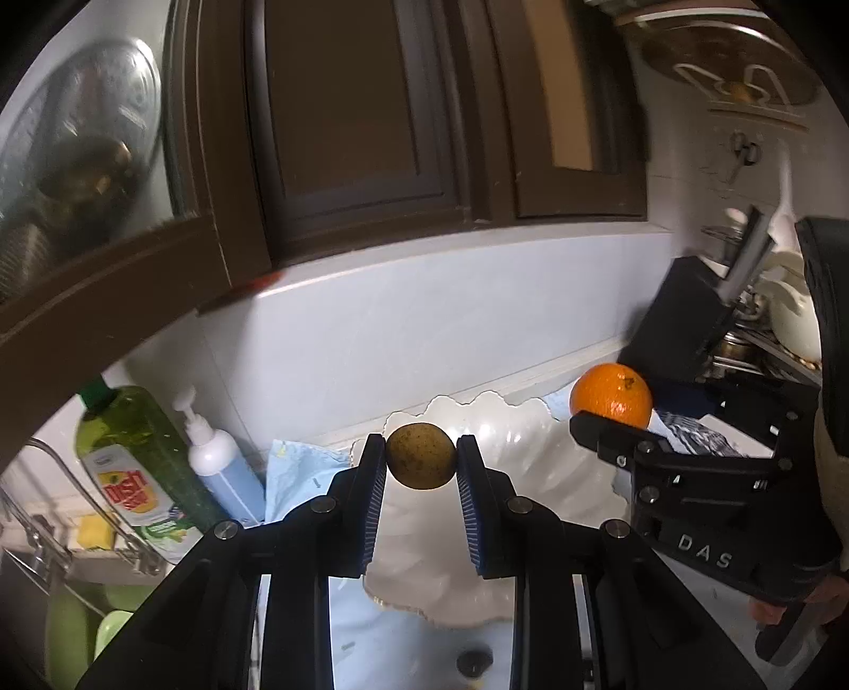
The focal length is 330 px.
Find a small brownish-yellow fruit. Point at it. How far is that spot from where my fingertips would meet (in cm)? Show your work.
Where the fingertips would meet: pixel (420, 445), depth ~ 13.1 cm
Small brownish-yellow fruit: pixel (421, 462), depth ~ 11.0 cm
Ahead = object depth - fingertip depth = 11.0 - 13.1 = -2.1 cm
Right of the fingertips ~ 0.0 cm
Down from the fingertips ~ 0.1 cm
Total distance = sqrt(ahead**2 + right**2 + down**2) = sqrt((-2.1)**2 + 0.0**2 + 0.1**2) = 2.1 cm
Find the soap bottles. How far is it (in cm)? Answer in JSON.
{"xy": [223, 468], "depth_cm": 27.6}
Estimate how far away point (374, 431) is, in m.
0.407
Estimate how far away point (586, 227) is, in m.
0.426
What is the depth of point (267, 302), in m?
0.295
